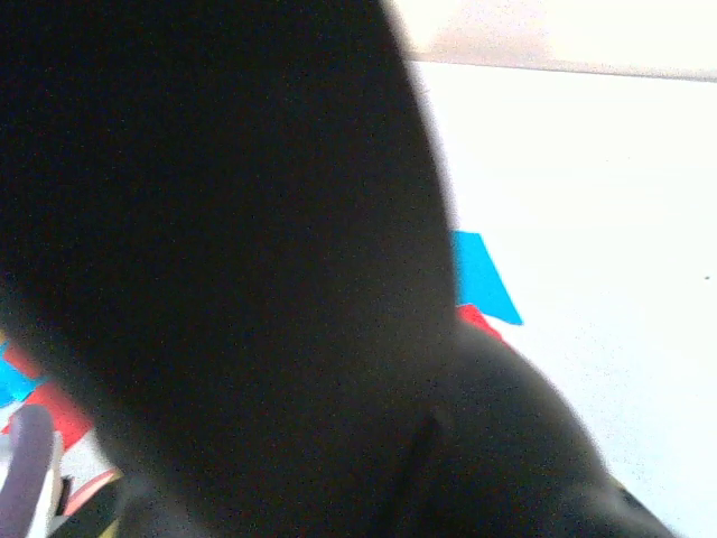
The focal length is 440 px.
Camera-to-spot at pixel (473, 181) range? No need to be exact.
367 millimetres
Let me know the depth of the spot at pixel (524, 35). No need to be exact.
434 millimetres
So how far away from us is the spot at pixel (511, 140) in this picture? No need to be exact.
390 millimetres
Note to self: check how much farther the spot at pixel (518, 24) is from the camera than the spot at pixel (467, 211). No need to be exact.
76 millimetres
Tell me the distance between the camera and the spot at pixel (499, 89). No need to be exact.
430 millimetres
